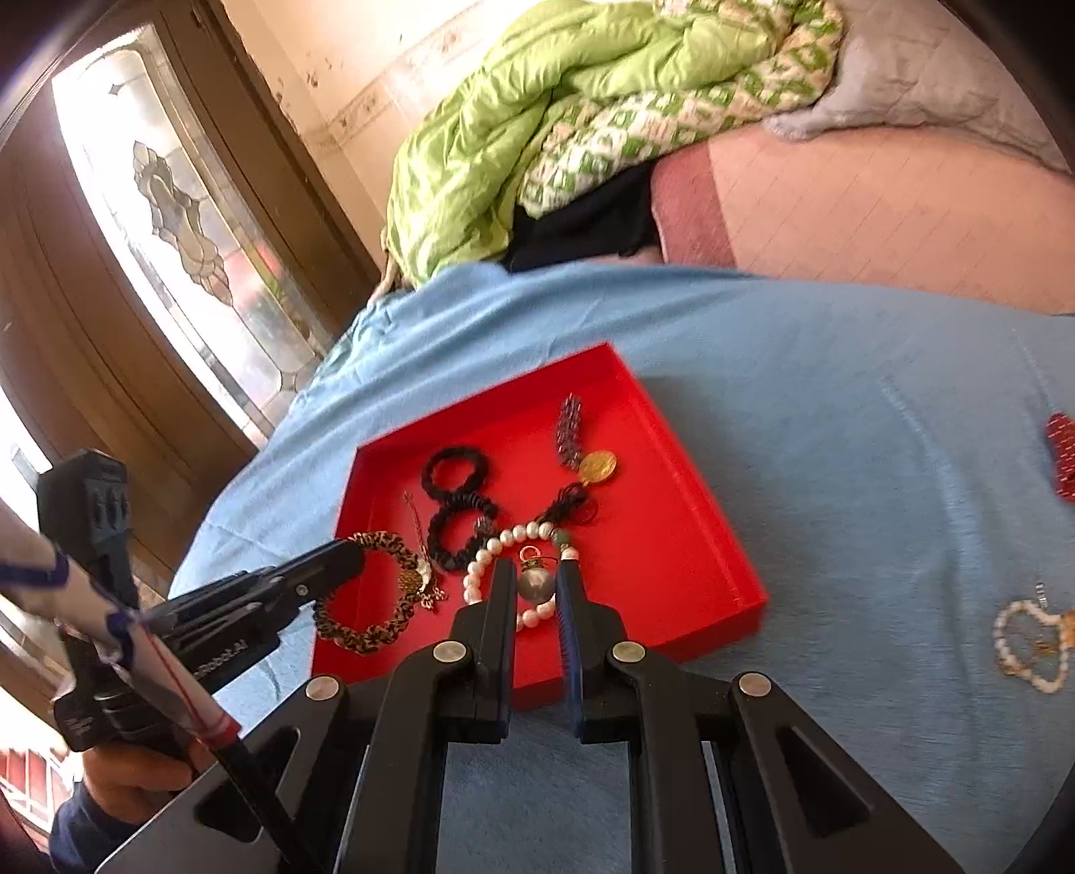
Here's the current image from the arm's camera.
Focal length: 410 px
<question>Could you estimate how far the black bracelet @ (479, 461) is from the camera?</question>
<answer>About 30.7 centimeters</answer>
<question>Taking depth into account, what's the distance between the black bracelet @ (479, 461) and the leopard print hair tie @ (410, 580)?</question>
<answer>About 12.9 centimeters</answer>
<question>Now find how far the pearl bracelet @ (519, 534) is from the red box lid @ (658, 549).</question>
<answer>About 8.3 centimeters</answer>
